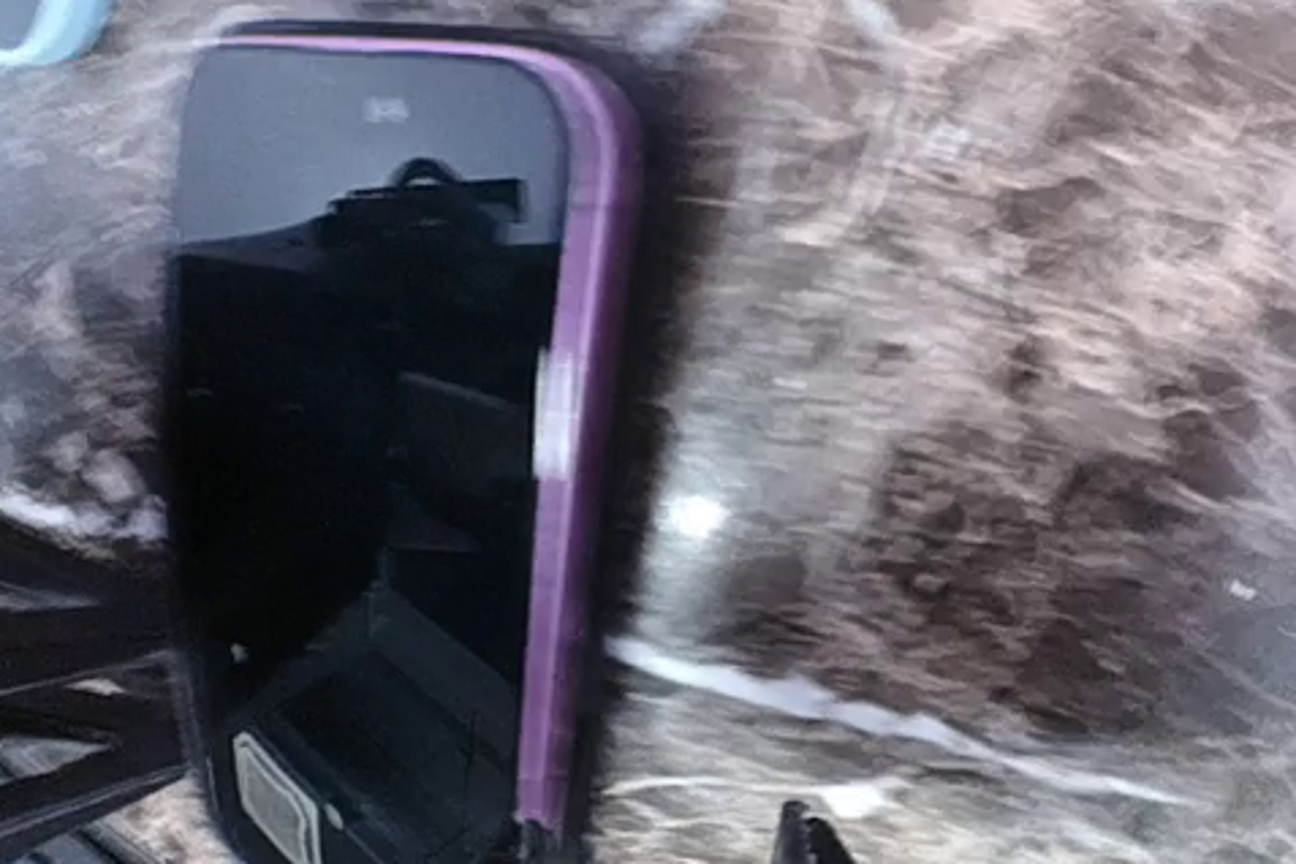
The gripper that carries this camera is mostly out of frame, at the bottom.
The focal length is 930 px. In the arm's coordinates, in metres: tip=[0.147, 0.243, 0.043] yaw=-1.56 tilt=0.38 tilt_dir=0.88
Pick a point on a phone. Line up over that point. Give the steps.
Phone: at (406, 202)
Where the gripper would land: (737, 712)
Gap right in the picture ≈ -0.036 m
Gap up in the picture ≈ 0.070 m
Picture right, in the arm's axes = (cos(yaw), sin(yaw)) = (cos(-1.56), sin(-1.56)) = (0.011, -1.000)
Picture up, in the arm's axes = (-sin(yaw), cos(yaw)) = (1.000, 0.011)
Move = gap right × picture right + gap up × picture up = -0.036 × (0.011, -1.000) + 0.070 × (1.000, 0.011) = (0.070, 0.037) m
New position = tip + move = (0.147, 0.243) + (0.070, 0.037) = (0.217, 0.280) m
Length of the move = √(0.070² + 0.037²) = 0.079 m
Lined up before moving (within 0.02 m)? 0.079 ≥ 0.02, so no
